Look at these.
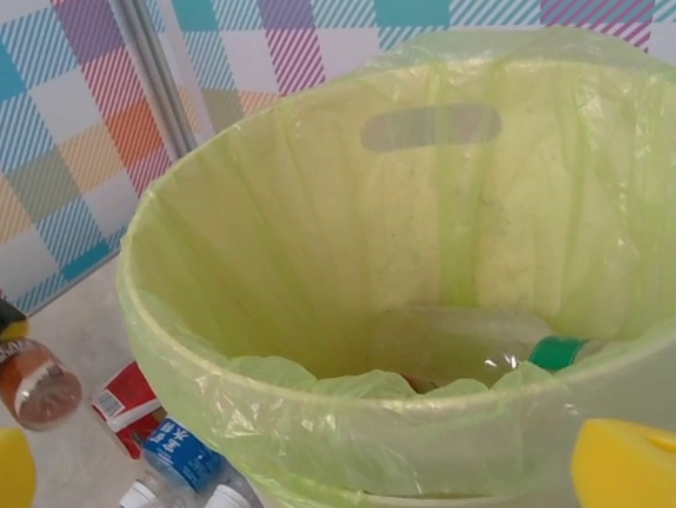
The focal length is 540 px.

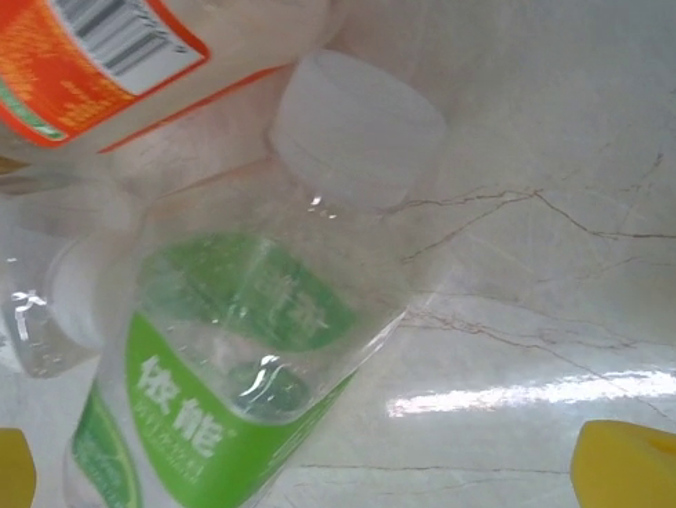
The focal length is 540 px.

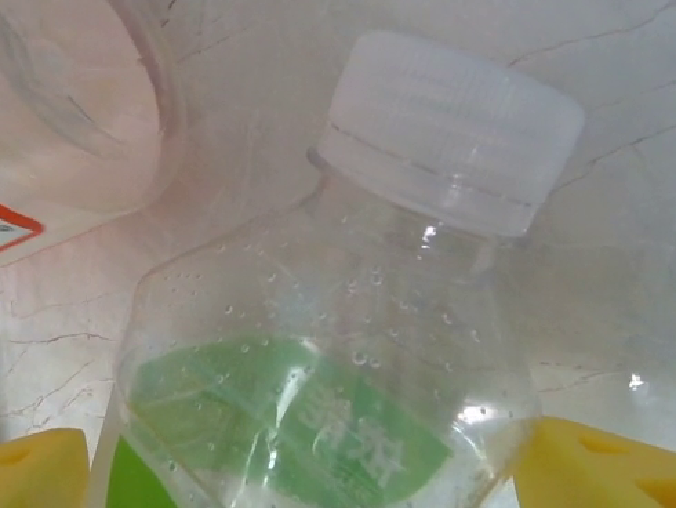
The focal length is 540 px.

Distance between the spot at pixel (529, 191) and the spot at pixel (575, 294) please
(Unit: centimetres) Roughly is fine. 2
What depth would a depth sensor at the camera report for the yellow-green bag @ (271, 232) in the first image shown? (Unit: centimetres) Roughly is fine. 36
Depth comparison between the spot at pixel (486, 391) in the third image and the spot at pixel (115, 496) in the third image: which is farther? spot at pixel (486, 391) in the third image
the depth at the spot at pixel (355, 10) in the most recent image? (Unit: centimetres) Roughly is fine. 11
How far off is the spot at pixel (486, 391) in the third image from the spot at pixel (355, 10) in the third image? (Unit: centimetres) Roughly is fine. 8
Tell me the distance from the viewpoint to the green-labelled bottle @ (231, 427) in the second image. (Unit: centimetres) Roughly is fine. 12
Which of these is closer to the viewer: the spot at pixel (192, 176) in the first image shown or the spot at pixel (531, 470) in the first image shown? spot at pixel (531, 470) in the first image shown
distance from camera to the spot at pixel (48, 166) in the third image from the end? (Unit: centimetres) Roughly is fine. 77
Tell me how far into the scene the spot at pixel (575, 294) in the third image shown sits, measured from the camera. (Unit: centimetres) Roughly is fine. 11
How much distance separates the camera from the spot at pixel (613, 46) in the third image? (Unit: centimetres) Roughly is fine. 10
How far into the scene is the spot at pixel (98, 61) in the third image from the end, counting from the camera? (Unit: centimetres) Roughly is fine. 79
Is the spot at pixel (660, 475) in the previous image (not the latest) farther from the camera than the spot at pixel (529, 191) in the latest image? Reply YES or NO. NO
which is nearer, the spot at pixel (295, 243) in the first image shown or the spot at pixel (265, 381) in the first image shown spot at pixel (265, 381) in the first image shown
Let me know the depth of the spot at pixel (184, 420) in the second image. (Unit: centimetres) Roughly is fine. 12
